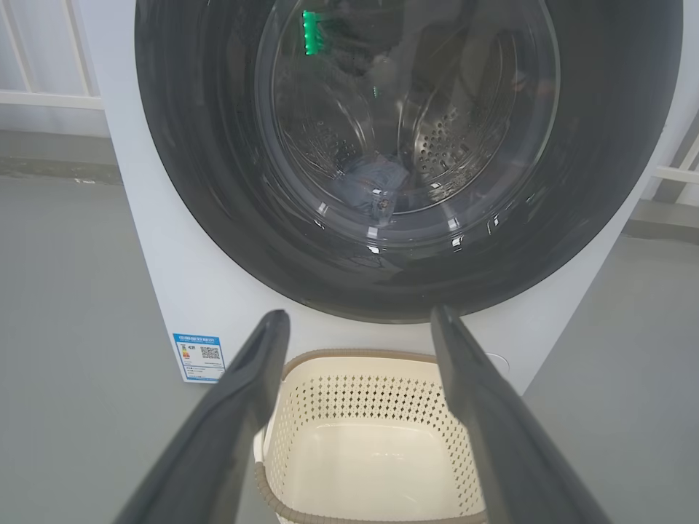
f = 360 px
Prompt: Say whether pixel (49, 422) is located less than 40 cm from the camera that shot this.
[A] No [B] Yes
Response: [A]

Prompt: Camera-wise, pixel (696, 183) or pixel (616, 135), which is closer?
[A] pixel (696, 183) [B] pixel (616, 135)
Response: [B]

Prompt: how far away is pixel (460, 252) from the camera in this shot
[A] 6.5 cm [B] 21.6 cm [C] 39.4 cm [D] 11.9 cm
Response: [C]

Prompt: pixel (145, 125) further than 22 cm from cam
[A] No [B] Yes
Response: [B]

